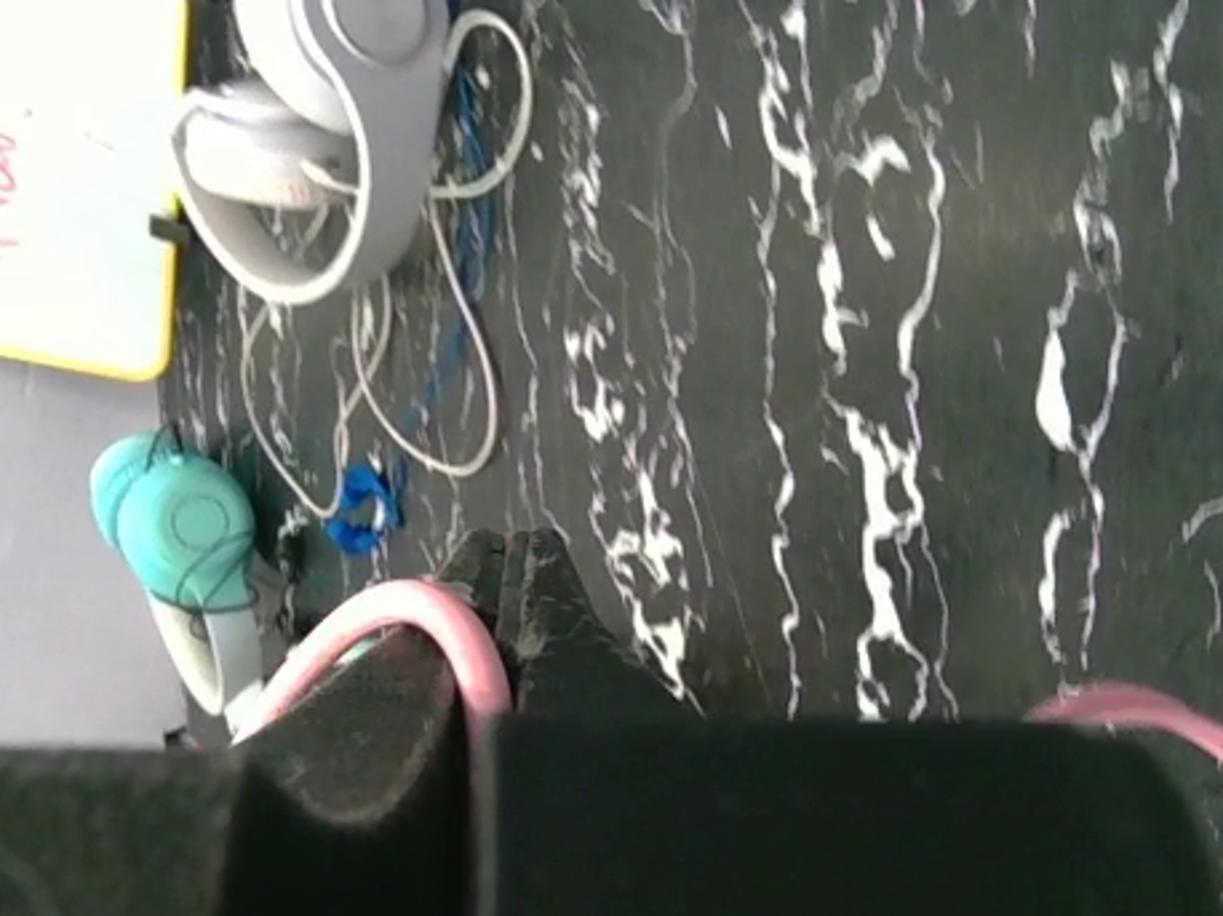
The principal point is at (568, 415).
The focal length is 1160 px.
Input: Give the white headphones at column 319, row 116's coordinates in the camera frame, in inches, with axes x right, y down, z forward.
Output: (-3.9, -4.7, 18.1)
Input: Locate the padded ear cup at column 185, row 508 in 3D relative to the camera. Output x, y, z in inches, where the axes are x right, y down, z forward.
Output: (-9.0, 2.2, 27.1)
